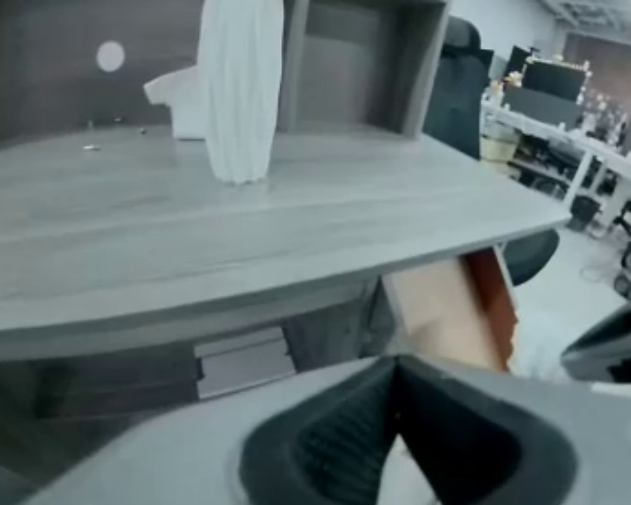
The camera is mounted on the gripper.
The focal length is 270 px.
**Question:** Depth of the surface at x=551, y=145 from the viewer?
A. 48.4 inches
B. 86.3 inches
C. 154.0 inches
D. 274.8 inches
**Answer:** B. 86.3 inches

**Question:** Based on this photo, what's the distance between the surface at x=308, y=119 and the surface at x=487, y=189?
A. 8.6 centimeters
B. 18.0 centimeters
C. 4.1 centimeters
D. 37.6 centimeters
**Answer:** D. 37.6 centimeters

